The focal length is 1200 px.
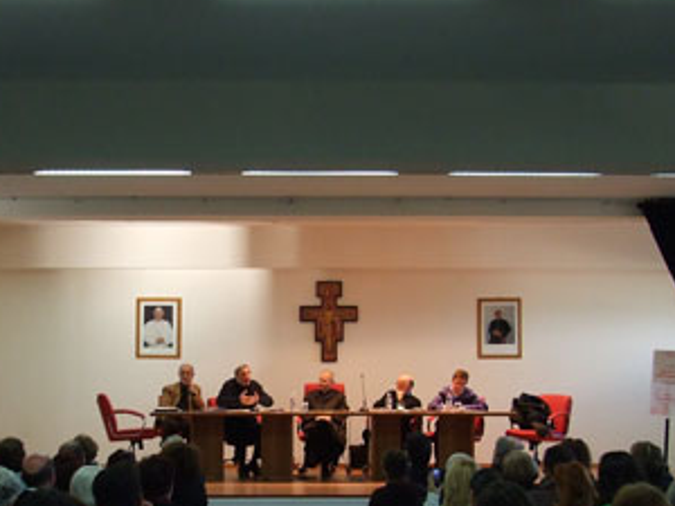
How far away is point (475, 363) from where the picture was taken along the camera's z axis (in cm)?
1490

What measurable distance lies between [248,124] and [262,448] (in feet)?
14.9

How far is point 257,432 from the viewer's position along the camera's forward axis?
12.3 meters

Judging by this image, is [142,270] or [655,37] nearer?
[655,37]

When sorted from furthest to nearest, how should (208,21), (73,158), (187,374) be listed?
(187,374) → (73,158) → (208,21)

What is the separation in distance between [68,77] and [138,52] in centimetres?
85

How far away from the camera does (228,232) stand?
1384cm

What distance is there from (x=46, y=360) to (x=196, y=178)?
17.6 feet

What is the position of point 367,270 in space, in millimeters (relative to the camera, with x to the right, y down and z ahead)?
(374, 231, 14950)

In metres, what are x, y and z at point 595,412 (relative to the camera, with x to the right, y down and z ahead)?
(3.18, 1.98, 14.81)

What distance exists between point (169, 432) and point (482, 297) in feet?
17.2

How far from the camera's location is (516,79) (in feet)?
24.9

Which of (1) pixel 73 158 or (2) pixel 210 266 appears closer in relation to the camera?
(1) pixel 73 158

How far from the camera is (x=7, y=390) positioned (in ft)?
48.3

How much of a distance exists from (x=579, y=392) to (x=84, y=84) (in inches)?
355

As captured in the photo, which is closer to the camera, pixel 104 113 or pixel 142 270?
pixel 104 113

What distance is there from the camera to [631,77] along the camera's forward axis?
7.56m

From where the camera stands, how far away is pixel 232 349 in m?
14.8

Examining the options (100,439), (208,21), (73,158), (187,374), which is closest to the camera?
(208,21)

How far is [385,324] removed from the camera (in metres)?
14.9

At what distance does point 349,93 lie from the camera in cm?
762

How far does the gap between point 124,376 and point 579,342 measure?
565 centimetres

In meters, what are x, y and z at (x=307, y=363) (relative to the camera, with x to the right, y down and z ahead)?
(-0.38, 1.37, 14.85)
